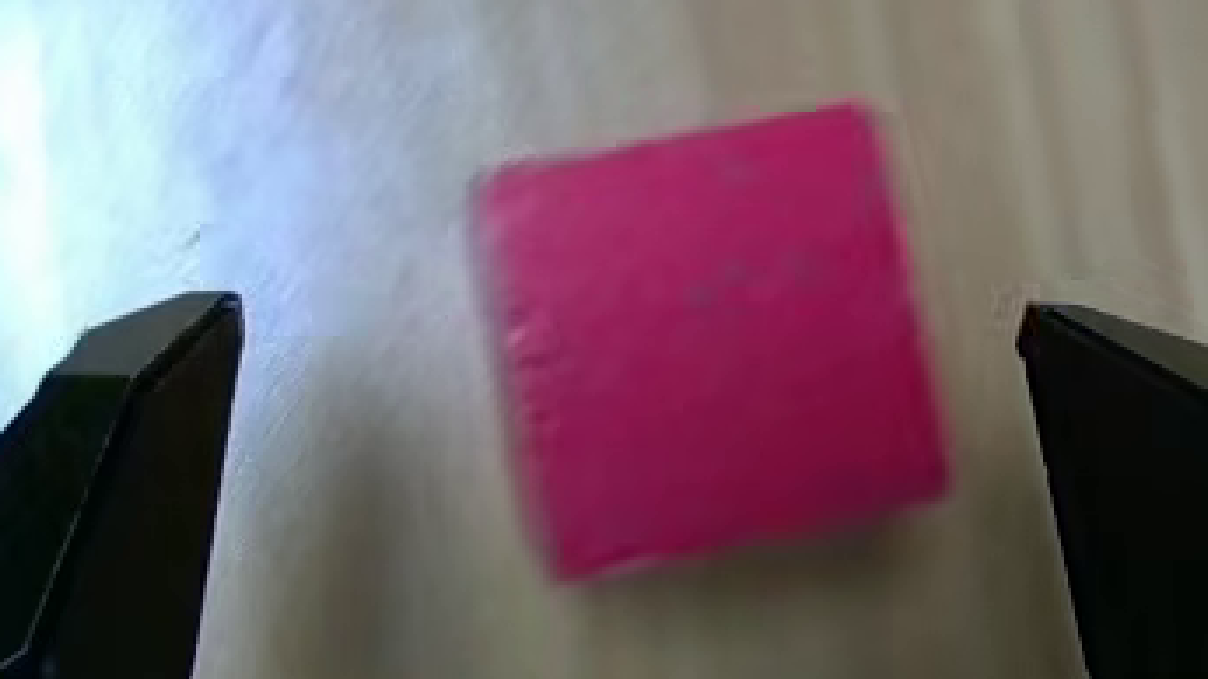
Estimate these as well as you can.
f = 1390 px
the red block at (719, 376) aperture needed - 1.5 in
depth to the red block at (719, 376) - 4.8 in
